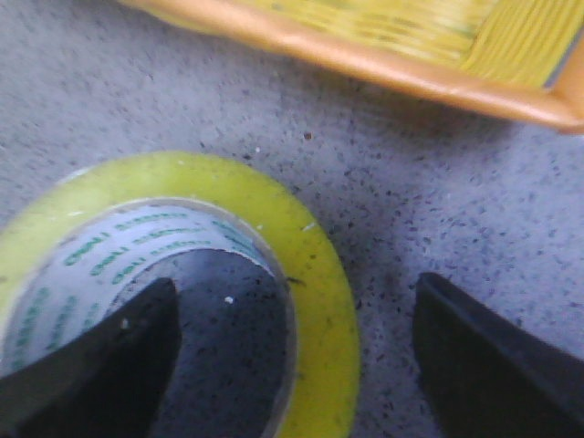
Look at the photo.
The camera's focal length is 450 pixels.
Q1. Is the tape near (134, 212) positioned on the right or on the left of the yellow basket near (485, 57), as seen in the image?
A1. left

Q2. Considering only the image's vertical axis, to reach the tape near (134, 212), which way does the yellow basket near (485, 57) need to move?
A2. down

